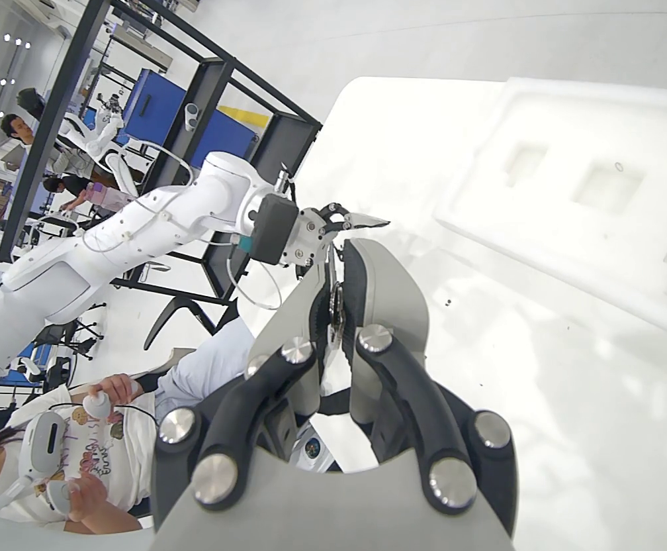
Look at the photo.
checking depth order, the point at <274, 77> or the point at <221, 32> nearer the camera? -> the point at <274, 77>
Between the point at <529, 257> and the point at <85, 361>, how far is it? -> 5.696 meters
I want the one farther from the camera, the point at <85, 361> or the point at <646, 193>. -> the point at <85, 361>
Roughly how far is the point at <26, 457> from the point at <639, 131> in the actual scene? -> 1.131 meters
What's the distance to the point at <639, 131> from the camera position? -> 0.276 meters
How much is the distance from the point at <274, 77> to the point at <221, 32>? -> 2.132 meters
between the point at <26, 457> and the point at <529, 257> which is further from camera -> the point at <26, 457>
